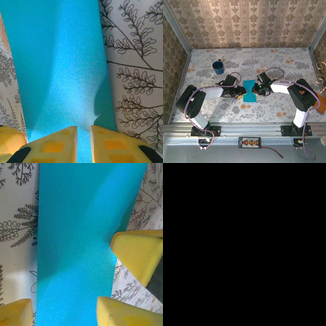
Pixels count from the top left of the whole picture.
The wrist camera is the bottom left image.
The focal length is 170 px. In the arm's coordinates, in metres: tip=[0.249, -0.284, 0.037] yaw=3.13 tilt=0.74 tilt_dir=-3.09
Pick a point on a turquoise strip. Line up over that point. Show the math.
Turquoise strip: pixel (81, 227)
Going straight down, the gripper lands at: (43, 289)
Gap right in the image ≈ 0.033 m
Gap up in the image ≈ 0.033 m
Image right, in the arm's axes = (cos(yaw), sin(yaw)) = (cos(3.13), sin(3.13)) = (-1.000, 0.012)
Image up, in the arm's axes = (-sin(yaw), cos(yaw)) = (-0.012, -1.000)
Move = gap right × image right + gap up × image up = 0.033 × (-1.000, 0.012) + 0.033 × (-0.012, -1.000) = (-0.033, -0.033) m
Goal = tip + move = (0.249, -0.284) + (-0.033, -0.033) = (0.216, -0.317) m
Distance to move = √((-0.033)² + (-0.033)²) = 0.047 m
Lined up already (within 0.02 m)? 0.047 ≥ 0.02, so no
